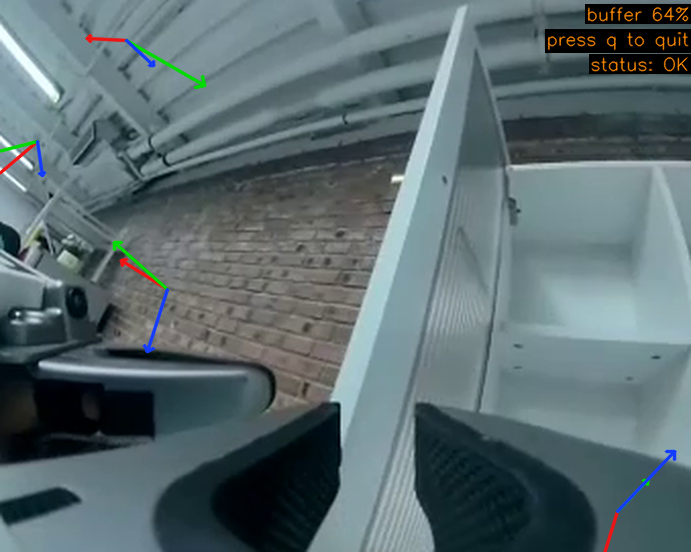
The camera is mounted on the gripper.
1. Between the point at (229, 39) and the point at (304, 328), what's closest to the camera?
the point at (304, 328)
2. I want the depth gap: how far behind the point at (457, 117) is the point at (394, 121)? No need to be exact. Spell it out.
one hundred three centimetres
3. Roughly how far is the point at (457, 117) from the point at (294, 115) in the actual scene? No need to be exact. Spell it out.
one hundred twenty-seven centimetres
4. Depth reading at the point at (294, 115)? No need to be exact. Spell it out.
one hundred thirty centimetres
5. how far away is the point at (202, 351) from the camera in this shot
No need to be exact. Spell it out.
one hundred ten centimetres
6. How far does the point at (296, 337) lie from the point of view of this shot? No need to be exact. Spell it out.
ninety-three centimetres
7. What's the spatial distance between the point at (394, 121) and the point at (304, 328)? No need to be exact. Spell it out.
ninety-seven centimetres
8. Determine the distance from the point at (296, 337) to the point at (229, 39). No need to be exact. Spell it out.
one hundred sixty-five centimetres
